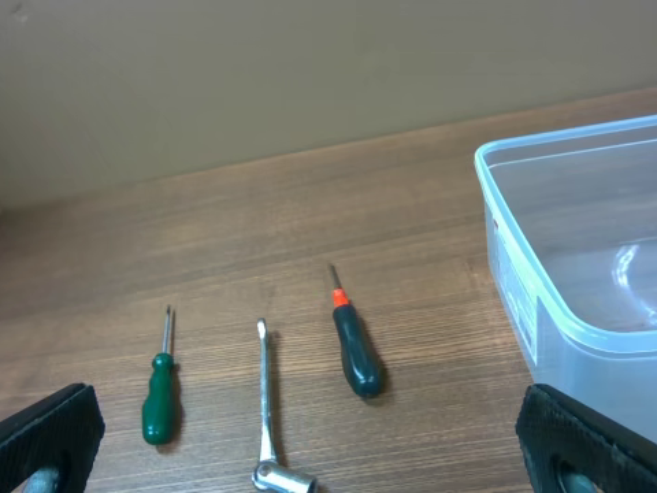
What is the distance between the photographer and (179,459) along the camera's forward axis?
0.267m

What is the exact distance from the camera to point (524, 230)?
33.7cm

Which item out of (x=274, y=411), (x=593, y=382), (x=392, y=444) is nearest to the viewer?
(x=593, y=382)

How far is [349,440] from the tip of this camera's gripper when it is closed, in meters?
0.183

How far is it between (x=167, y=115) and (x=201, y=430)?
0.428m

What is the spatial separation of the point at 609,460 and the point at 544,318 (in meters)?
0.143

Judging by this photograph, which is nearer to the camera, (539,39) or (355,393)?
(355,393)

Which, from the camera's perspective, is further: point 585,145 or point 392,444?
point 585,145

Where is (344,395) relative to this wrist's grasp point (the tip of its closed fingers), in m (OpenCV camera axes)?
(0.014, 0.061, 0.190)

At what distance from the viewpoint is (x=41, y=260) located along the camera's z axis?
1.636ft

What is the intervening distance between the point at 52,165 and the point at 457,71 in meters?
0.557

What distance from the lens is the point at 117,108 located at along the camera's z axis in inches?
22.11

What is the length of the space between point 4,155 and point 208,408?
1.734 feet

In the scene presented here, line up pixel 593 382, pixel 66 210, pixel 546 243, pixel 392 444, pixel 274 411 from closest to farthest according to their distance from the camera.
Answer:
pixel 593 382, pixel 392 444, pixel 274 411, pixel 546 243, pixel 66 210

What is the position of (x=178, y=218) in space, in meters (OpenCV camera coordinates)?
(-0.177, -0.033, 0.518)

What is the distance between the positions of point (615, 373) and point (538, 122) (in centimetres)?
43.6

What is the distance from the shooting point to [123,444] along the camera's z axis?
283 mm

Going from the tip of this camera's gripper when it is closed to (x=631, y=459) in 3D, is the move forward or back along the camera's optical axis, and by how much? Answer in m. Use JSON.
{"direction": "back", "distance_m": 0.030}

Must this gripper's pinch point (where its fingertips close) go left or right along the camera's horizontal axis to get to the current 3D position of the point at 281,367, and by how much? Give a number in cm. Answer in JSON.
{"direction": "left", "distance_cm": 2.9}

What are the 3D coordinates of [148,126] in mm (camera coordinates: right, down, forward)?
(-238, -158, 578)

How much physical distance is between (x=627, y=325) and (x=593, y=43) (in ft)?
1.325

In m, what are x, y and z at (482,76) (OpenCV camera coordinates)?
(0.190, -0.211, 0.556)

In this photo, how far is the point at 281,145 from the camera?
601 millimetres

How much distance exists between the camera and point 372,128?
23.27 inches

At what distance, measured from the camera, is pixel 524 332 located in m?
0.265

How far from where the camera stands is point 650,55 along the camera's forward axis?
21.53 inches

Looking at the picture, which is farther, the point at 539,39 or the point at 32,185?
the point at 32,185
